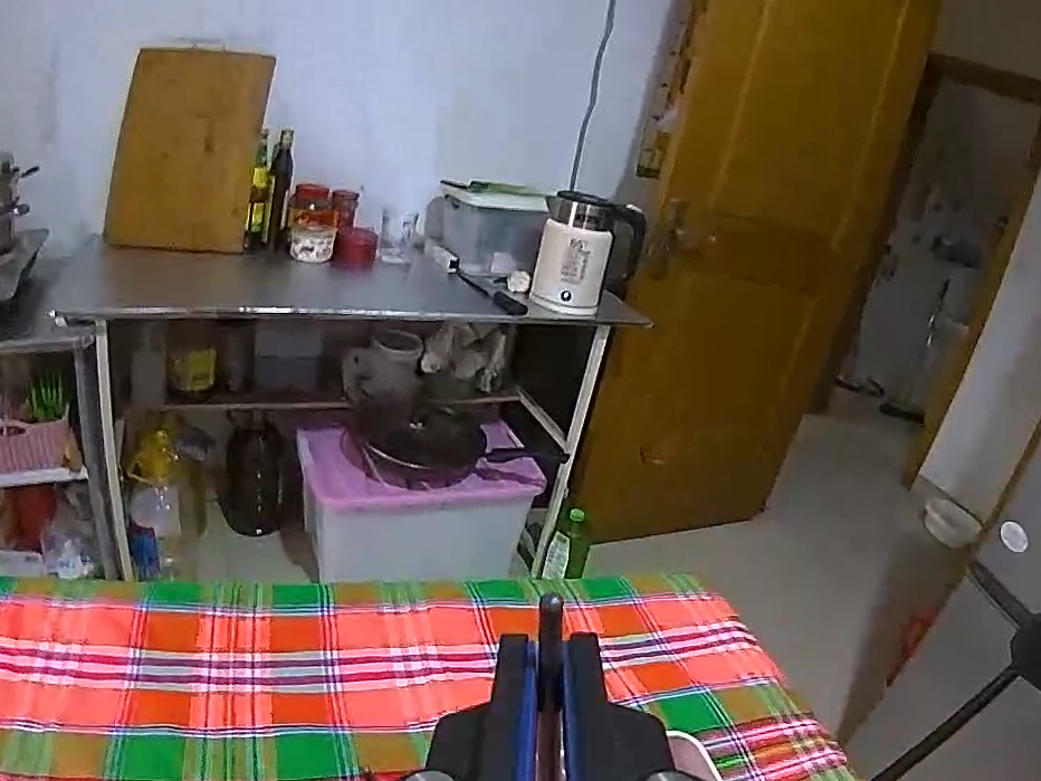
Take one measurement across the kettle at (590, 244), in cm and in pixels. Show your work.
Real span ≈ 24.2 cm
Endpoints: (578, 313), (600, 197)
Span in the image = sqrt((600 - 578)^2 + (313 - 197)^2) = 118 px
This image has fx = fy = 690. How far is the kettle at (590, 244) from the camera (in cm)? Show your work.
Distance = focal length * real span / span in the image = 690 * 24.2 / 118 = 141.5 cm
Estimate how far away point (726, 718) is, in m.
0.538
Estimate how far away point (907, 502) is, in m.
2.773
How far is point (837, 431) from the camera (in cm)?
326.0
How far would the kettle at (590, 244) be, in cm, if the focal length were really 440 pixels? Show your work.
Distance = focal length * real span / span in the image = 440 * 24.2 / 118 = 90.2 cm
